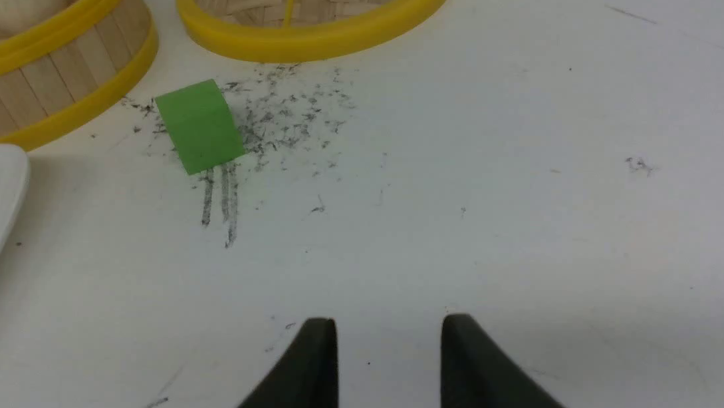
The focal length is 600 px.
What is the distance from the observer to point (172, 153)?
1.187ft

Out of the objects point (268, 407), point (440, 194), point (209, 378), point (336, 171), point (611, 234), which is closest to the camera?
point (268, 407)

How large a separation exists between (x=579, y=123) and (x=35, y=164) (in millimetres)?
323

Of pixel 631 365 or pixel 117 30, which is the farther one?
pixel 117 30

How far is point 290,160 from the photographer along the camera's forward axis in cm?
34.2

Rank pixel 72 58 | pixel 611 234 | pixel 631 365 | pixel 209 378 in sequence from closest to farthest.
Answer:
1. pixel 631 365
2. pixel 209 378
3. pixel 611 234
4. pixel 72 58

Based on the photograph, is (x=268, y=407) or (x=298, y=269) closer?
(x=268, y=407)

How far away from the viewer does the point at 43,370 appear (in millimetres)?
260

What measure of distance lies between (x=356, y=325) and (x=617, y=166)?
15.5cm

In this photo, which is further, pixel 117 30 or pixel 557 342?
pixel 117 30

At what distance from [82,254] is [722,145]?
328mm

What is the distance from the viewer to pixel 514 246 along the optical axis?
0.901 ft

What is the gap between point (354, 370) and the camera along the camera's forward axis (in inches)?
9.44

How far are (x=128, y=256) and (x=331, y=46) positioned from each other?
0.647 ft

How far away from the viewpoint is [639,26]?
0.39 m

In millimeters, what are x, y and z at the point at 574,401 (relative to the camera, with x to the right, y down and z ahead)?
(77, 71, 219)

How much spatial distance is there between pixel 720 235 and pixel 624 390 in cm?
9.2

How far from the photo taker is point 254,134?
1.195 feet

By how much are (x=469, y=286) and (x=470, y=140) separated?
10.1 cm

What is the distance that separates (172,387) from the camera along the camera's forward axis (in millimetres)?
245

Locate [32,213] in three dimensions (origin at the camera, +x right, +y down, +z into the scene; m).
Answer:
(-0.184, 0.005, 0.338)

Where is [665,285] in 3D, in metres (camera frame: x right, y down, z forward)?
(0.125, 0.034, 0.249)

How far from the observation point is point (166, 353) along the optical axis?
25.8cm
